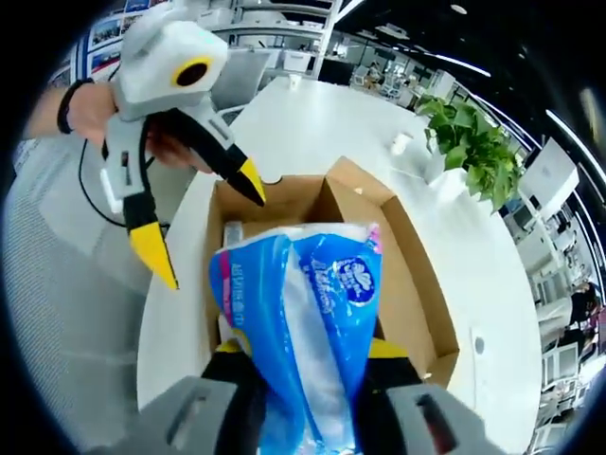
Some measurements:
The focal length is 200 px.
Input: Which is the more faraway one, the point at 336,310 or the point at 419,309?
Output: point at 419,309
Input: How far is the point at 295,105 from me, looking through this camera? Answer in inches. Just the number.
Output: 26.0
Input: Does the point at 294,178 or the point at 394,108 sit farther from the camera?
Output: point at 394,108
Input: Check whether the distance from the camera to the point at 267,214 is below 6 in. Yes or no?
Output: No
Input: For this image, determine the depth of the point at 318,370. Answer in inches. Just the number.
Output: 2.5
